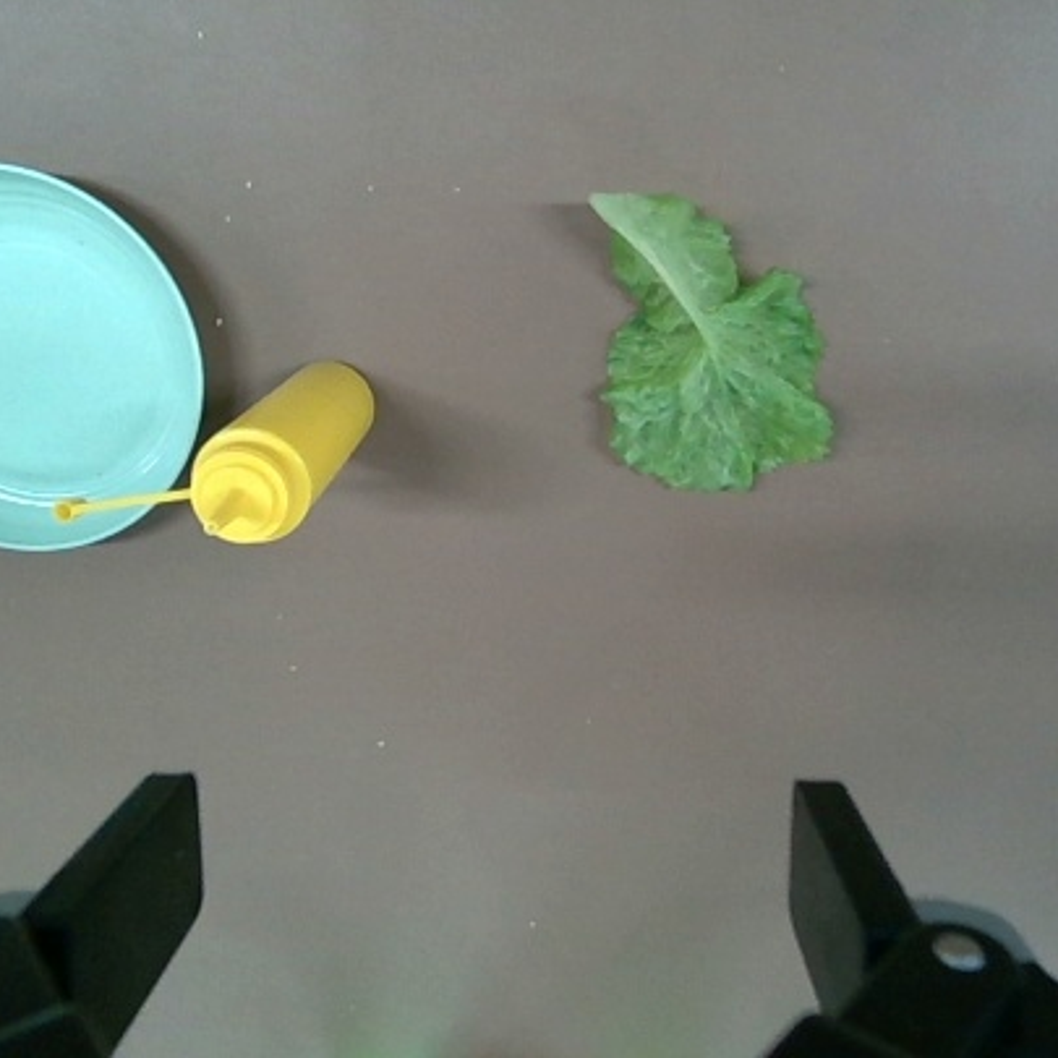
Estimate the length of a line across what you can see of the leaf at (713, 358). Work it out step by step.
Physical size ≈ 14.0 cm
Edge pixels: (706, 217), (721, 488)
Size in the image = √((721 − 706)² + (488 − 217)²) = 271 px
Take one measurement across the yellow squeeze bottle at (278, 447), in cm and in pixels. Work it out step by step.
Physical size ≈ 4.5 cm
Edge pixels: (244, 413), (323, 493)
Size in the image = √((323 − 244)² + (493 − 413)²) = 112 px
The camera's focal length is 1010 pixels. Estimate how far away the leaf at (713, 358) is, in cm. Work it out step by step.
Distance = focal length × physical size ÷ size in the image = 1010 × 14.0 ÷ 271 = 52.2 cm
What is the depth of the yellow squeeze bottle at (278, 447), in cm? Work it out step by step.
Distance = focal length × physical size ÷ size in the image = 1010 × 4.5 ÷ 112 = 40.6 cm
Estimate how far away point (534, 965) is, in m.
0.62
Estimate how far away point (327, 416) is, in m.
0.45
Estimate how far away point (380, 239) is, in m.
0.51
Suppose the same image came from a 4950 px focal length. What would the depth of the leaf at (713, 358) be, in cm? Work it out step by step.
Distance = focal length × physical size ÷ size in the image = 4950 × 14.0 ÷ 271 = 255.7 cm
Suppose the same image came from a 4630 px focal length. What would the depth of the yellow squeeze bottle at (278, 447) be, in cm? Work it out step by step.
Distance = focal length × physical size ÷ size in the image = 4630 × 4.5 ÷ 112 = 186.0 cm
